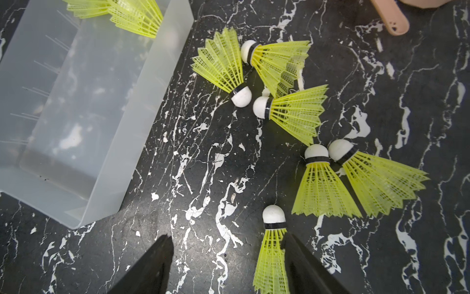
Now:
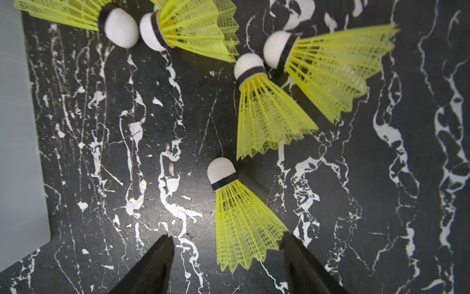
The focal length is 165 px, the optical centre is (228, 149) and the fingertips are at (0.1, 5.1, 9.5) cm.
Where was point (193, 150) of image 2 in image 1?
[254, 190]
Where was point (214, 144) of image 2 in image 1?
[271, 192]
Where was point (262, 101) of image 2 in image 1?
[326, 182]
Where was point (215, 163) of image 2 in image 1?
[273, 208]
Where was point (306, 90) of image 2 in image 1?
[354, 185]
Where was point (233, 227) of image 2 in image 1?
[272, 263]
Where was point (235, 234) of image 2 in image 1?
[272, 270]
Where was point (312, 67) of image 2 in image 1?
[364, 174]
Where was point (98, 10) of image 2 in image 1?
[236, 84]
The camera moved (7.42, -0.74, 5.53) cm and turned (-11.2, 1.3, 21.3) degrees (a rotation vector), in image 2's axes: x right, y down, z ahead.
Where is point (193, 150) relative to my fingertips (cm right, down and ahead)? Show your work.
In image 1: (254, 190)
Lens distortion: small
With the camera's turn undone = (254, 190) rotated by (11.2, -1.3, -21.3) degrees = (257, 146)
Shift in x = 257 − 193 = 64 px
Pixels from centre = 257 − 228 = 29 px
Depth = (focal length × move right − pixels from centre × move ahead) ÷ shift = (165 × 7.42 − 29 × 5.53) ÷ 64 = (1224.3 − 160.37) ÷ 64 = 1063.93 ÷ 64 = 16.6 cm
Right of the camera = (x − centre x) × depth ÷ focal length = (193 − 228) × 16.6 ÷ 165 = -3.5 cm
Down from the camera = (y − centre y) × depth ÷ focal length = (150 − 149) × 16.6 ÷ 165 = 0.1 cm
From the fingertips = (right, down, depth) − fingertips = (-3.5, 0.1, 16.6) − (0.1, 5.1, 9.5) = (-3.6, -5.0, 7.1) cm
Would closing now pinch that exact spot? no
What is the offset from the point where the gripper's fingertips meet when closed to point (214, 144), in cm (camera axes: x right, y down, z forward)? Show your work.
In image 1: (271, 192)
Lens distortion: small
With the camera's turn undone = (271, 192) rotated by (11.2, -1.3, -21.3) degrees = (273, 142)
Shift in x = 273 − 214 = 59 px
Pixels from centre = 273 − 228 = 45 px
Depth = (focal length × move right − pixels from centre × move ahead) ÷ shift = (165 × 7.42 − 45 × 5.53) ÷ 59 = (1224.3 − 248.85) ÷ 59 = 975.45 ÷ 59 = 16.5 cm
Right of the camera = (x − centre x) × depth ÷ focal length = (214 − 228) × 16.5 ÷ 165 = -1.4 cm
Down from the camera = (y − centre y) × depth ÷ focal length = (144 − 149) × 16.5 ÷ 165 = -0.5 cm
From the fingertips = (right, down, depth) − fingertips = (-1.4, -0.5, 16.5) − (0.1, 5.1, 9.5) = (-1.5, -5.6, 7.0) cm
Would closing now pinch that exact spot? no
